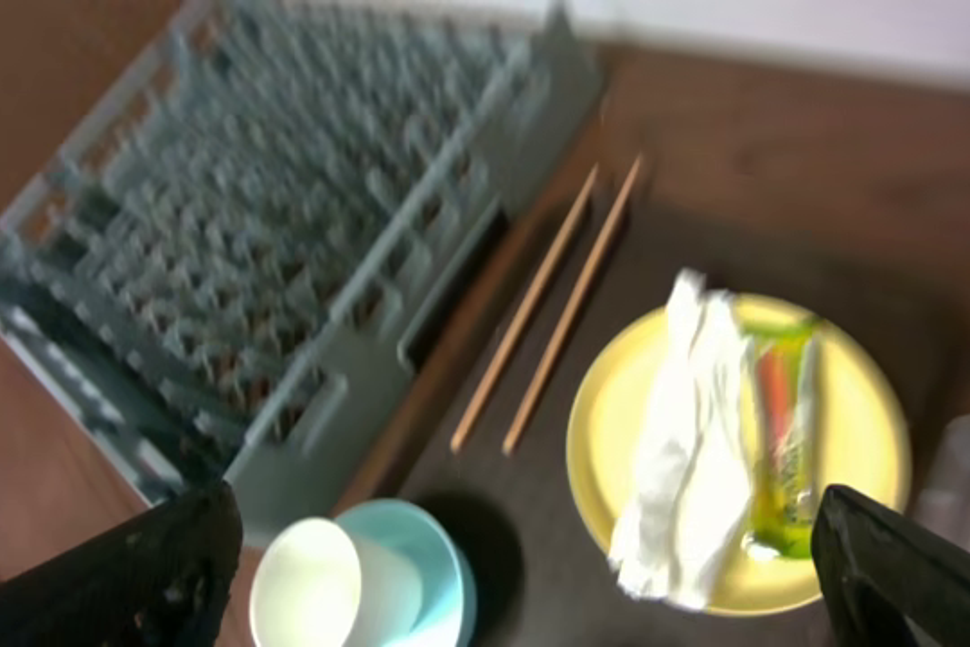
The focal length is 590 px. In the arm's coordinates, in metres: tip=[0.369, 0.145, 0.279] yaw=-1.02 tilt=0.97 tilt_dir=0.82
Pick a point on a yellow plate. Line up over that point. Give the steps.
Yellow plate: pixel (861, 446)
Going straight down, the gripper lands at: (697, 604)
Gap right in the picture ≈ 0.100 m
Gap up in the picture ≈ 0.078 m
Picture right, in the arm's axes = (cos(yaw), sin(yaw)) = (cos(-1.02), sin(-1.02)) = (0.523, -0.852)
Picture up, in the arm's axes = (-sin(yaw), cos(yaw)) = (0.852, 0.523)
Move = gap right × picture right + gap up × picture up = 0.100 × (0.523, -0.852) + 0.078 × (0.852, 0.523) = (0.119, -0.044) m
Goal = tip + move = (0.369, 0.145) + (0.119, -0.044) = (0.488, 0.101) m
Length of the move = √(0.119² + (-0.044)²) = 0.127 m
Lined up before moving (within 0.02 m)? 0.127 ≥ 0.02, so no
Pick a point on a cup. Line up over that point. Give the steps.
Cup: pixel (335, 595)
Going straight down, the gripper lands at: (697, 604)
Gap right in the picture ≈ -0.182 m
Gap up in the picture ≈ 0.003 m
Picture right, in the arm's axes = (cos(yaw), sin(yaw)) = (cos(-1.02), sin(-1.02)) = (0.523, -0.852)
Picture up, in the arm's axes = (-sin(yaw), cos(yaw)) = (0.852, 0.523)
Move = gap right × picture right + gap up × picture up = -0.182 × (0.523, -0.852) + 0.003 × (0.852, 0.523) = (-0.093, 0.157) m
Goal = tip + move = (0.369, 0.145) + (-0.093, 0.157) = (0.276, 0.302) m
Length of the move = √((-0.093)² + 0.157²) = 0.182 m
Lined up before moving (within 0.02 m)? 0.182 ≥ 0.02, so no
